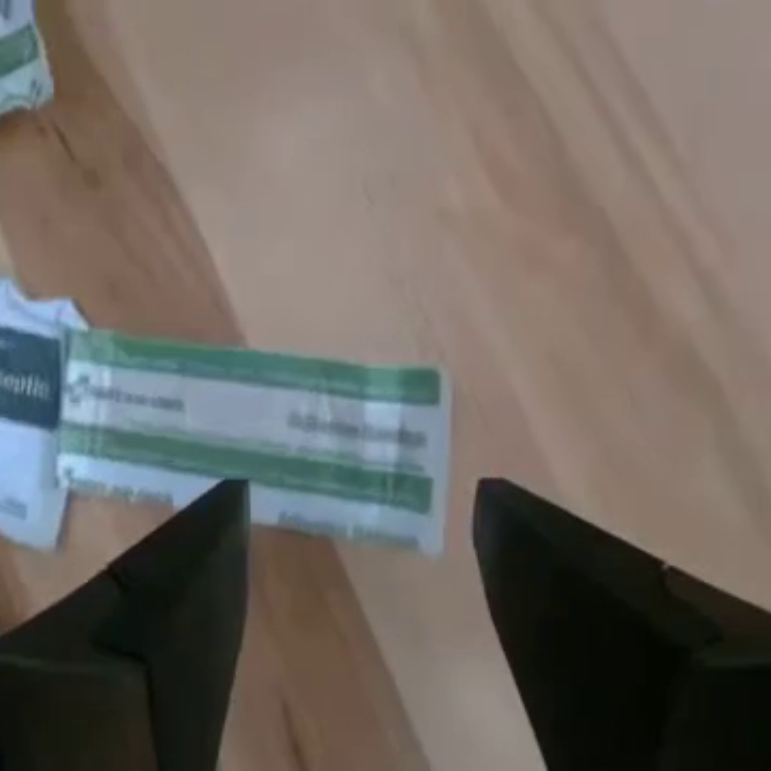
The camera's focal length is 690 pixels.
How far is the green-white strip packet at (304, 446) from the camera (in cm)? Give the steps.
True size ~ 8.3 cm
Edges: (63, 419), (448, 463)
Size in pixels = sqrt((448 - 63)**2 + (463 - 419)**2) = 388 px
Depth = focal length * true size / size in pixels = 690 * 8.3 / 388 = 14.8 cm
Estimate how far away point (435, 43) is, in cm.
13.6
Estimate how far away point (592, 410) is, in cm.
12.7
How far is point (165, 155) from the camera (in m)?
0.150
